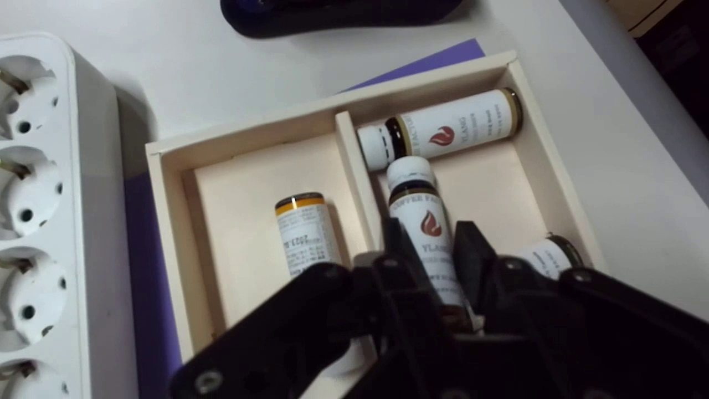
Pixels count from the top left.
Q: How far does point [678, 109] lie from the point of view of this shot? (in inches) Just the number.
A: 9.0
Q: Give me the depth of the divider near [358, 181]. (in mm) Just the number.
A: 197
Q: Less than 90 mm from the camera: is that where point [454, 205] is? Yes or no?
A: No.
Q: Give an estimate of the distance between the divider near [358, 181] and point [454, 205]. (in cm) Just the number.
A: 5.2
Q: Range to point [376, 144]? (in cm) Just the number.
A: 19.7
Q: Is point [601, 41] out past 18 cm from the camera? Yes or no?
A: Yes.
